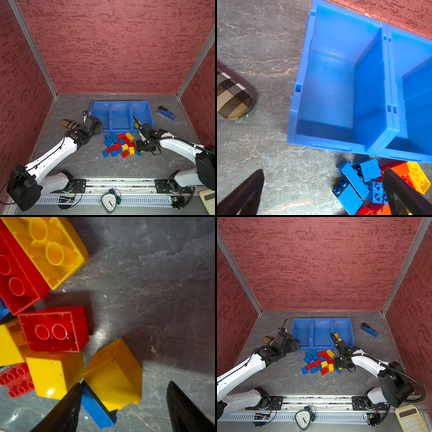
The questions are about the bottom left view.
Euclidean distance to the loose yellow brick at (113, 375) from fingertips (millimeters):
17
